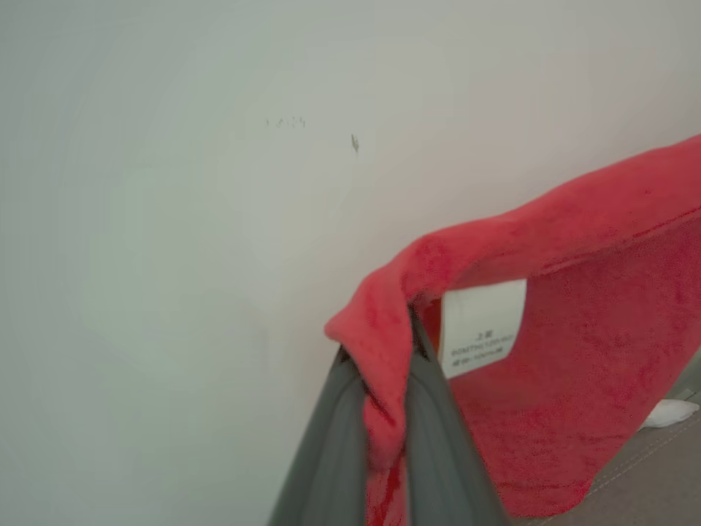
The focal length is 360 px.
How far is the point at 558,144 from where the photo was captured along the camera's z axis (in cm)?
22.4

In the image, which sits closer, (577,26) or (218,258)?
(218,258)

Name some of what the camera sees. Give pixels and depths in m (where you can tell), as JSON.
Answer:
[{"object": "garment", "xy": [602, 291]}, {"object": "white printed label", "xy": [480, 329]}, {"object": "pale wall", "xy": [127, 220], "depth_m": 0.184}]

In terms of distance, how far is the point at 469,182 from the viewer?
0.712 feet

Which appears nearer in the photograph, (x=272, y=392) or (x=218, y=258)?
(x=218, y=258)

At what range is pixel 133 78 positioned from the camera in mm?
210

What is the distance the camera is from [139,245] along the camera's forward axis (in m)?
0.19

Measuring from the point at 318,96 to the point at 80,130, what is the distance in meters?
0.14

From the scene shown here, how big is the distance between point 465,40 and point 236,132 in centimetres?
16.6

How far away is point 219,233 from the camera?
7.72 inches

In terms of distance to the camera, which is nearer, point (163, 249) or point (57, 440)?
point (163, 249)

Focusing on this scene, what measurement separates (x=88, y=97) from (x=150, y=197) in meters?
0.09

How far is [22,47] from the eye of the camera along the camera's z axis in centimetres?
20.4

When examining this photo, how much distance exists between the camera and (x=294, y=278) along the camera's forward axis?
21.6 cm

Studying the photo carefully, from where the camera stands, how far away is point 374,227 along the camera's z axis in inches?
8.44

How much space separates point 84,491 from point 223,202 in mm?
227

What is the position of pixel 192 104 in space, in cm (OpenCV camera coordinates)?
(-9.3, -9.3, 21.2)

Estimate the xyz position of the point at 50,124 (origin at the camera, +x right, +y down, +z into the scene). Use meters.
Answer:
(-0.171, -0.079, 0.205)
